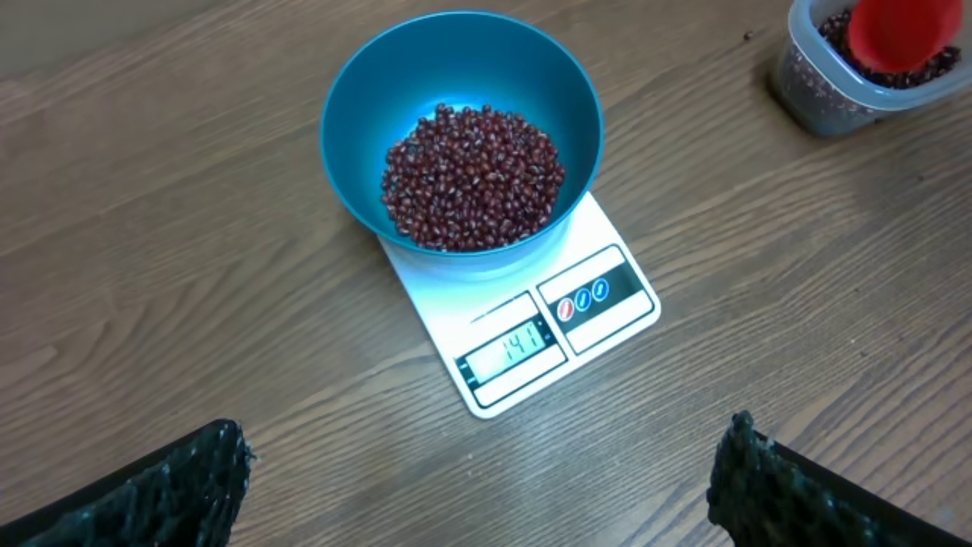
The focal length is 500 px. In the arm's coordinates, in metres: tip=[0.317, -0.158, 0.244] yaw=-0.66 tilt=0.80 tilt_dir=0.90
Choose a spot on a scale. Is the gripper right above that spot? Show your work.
Scale: at (609, 310)
Spot straight below the gripper: (483, 451)
Error right in the image ≈ 0.088 m
Error up in the image ≈ 0.094 m
Image right, in the arm's axes = (cos(yaw), sin(yaw)) = (cos(-0.66), sin(-0.66)) = (0.790, -0.613)
Image up, in the arm's axes = (-sin(yaw), cos(yaw)) = (0.613, 0.790)
Move = error right · image right + error up · image up = 0.088 · (0.790, -0.613) + 0.094 · (0.613, 0.790) = (0.127, 0.020) m
Goal = tip + move = (0.317, -0.158) + (0.127, 0.020) = (0.444, -0.138) m
Length of the move = √(0.127² + 0.020²) = 0.129 m
Lined up (within 0.02 m)? 0.129 ≥ 0.02, so no
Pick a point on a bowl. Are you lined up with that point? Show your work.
Bowl: at (357, 123)
Spot straight below the gripper: (483, 451)
Error right in the image ≈ -0.084 m
Error up in the image ≈ 0.202 m
Image right, in the arm's axes = (cos(yaw), sin(yaw)) = (cos(-0.66), sin(-0.66)) = (0.790, -0.613)
Image up, in the arm's axes = (-sin(yaw), cos(yaw)) = (0.613, 0.790)
Move = error right · image right + error up · image up = -0.084 · (0.790, -0.613) + 0.202 · (0.613, 0.790) = (0.057, 0.211) m
Goal = tip + move = (0.317, -0.158) + (0.057, 0.211) = (0.374, 0.053) m
Length of the move = √(0.057² + 0.211²) = 0.219 m
Lined up (within 0.02 m)? 0.219 ≥ 0.02, so no
